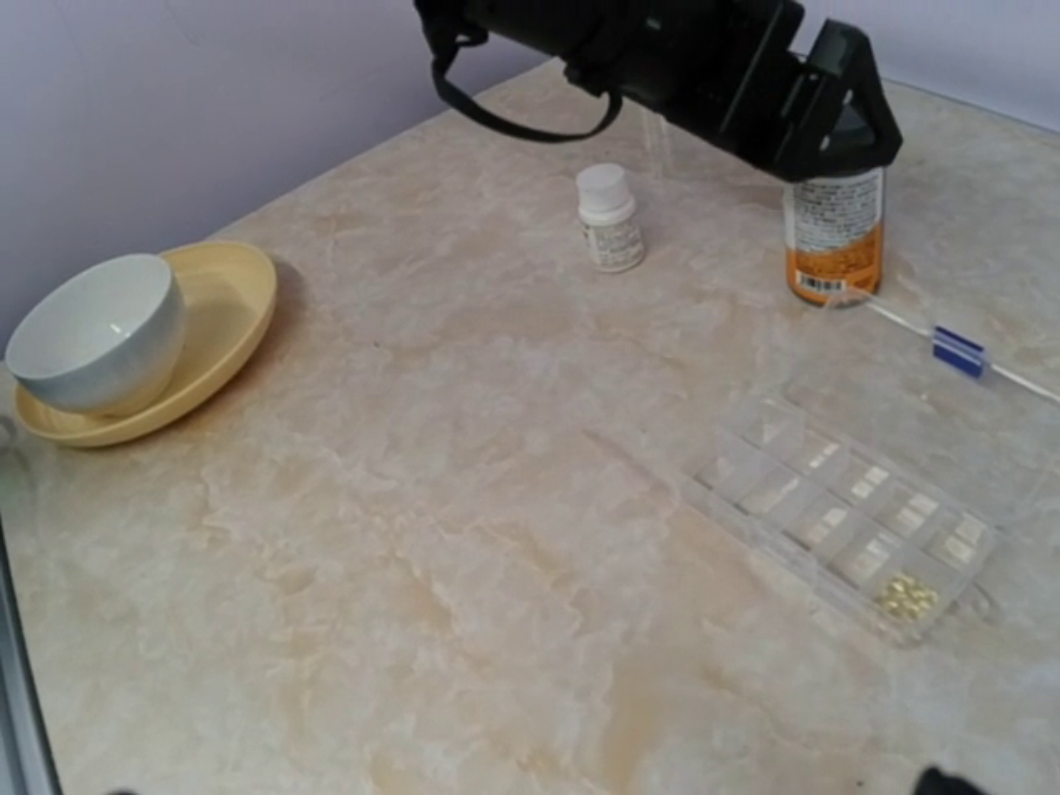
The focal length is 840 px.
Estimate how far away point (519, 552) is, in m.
0.371
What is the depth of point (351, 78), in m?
0.727
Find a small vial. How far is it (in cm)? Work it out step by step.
Position in the image: (608, 206)
Endpoints: (597, 165), (623, 270)
Span in the image = √((623 − 597)² + (270 − 165)²) = 108 px
Real span ≈ 6.4 cm
Distance from the camera = focal length × real span ÷ span in the image = 840 × 6.4 ÷ 108 = 49.8 cm
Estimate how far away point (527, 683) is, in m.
0.323
